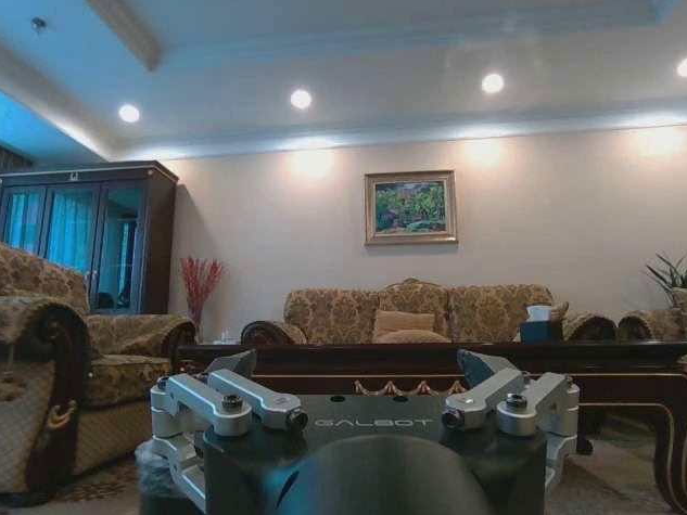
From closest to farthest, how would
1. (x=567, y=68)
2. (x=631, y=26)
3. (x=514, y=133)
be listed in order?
(x=631, y=26)
(x=567, y=68)
(x=514, y=133)

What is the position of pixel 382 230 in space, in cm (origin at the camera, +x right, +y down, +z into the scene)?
(35.1, -23.8, 383.4)

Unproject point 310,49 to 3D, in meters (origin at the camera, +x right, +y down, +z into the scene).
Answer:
(-0.232, -1.494, 3.069)

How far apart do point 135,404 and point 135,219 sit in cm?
225.4

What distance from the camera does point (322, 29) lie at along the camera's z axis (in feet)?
9.969

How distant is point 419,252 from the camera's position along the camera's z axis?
3.759 metres

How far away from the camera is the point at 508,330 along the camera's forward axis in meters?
3.179

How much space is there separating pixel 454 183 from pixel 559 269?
114.3 centimetres

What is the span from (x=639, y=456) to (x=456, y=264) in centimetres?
199.9

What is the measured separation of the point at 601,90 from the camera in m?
3.623

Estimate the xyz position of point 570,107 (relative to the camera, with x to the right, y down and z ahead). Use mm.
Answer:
(2036, -1344, 3844)

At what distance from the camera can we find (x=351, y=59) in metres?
3.213

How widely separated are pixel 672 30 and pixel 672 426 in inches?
114.19

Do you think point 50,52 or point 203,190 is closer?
point 50,52

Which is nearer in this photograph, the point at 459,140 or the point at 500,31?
the point at 500,31

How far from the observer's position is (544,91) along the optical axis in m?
3.632

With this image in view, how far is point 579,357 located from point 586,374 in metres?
0.060

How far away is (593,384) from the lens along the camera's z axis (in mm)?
1381

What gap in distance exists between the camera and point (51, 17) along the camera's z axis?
2727 mm

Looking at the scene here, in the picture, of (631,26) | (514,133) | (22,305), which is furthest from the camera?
(514,133)

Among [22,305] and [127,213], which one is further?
[127,213]

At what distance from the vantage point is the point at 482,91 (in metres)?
3.621

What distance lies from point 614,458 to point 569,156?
106.56 inches
